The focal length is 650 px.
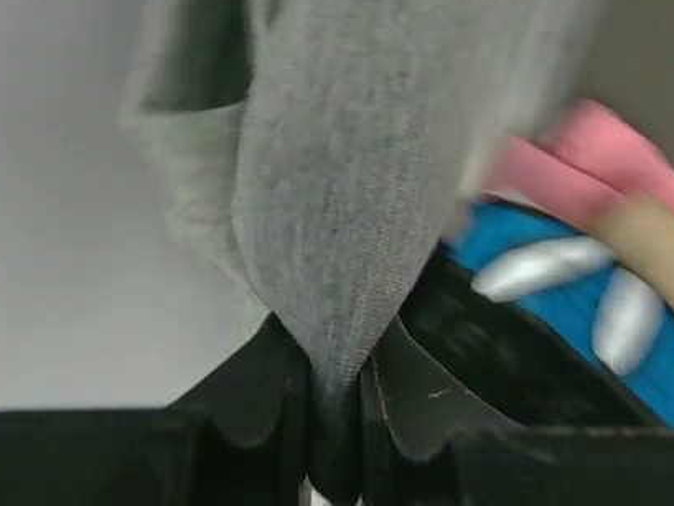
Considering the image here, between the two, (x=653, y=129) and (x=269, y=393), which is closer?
(x=269, y=393)

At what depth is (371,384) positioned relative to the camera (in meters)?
0.093

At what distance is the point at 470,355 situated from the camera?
15.96 inches

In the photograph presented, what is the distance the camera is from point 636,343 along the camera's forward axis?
392 mm

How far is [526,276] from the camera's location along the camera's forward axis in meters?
0.405

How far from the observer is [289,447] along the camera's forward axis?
0.085 meters

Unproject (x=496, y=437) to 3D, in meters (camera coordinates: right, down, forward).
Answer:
(0.009, 0.010, 0.036)

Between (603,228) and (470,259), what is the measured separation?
0.315 feet

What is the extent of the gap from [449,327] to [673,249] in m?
0.144

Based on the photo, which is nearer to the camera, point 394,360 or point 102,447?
point 102,447

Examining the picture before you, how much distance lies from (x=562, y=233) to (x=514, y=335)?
2.85 inches

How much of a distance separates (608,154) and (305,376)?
0.392 meters

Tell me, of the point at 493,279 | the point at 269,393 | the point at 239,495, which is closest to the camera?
the point at 239,495

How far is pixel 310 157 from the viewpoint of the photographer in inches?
3.09

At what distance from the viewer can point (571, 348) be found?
0.384m

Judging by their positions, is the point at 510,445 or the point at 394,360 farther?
the point at 394,360

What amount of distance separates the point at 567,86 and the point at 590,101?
2.1 cm

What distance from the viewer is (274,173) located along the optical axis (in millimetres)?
80

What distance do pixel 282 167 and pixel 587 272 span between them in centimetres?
36.3

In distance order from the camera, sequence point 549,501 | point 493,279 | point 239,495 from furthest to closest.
point 493,279, point 239,495, point 549,501

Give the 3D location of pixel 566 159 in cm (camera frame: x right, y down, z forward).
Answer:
(16.2, -6.7, 45.4)

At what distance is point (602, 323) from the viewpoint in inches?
15.86

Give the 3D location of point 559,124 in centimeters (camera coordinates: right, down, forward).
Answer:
(16.1, -9.3, 46.2)
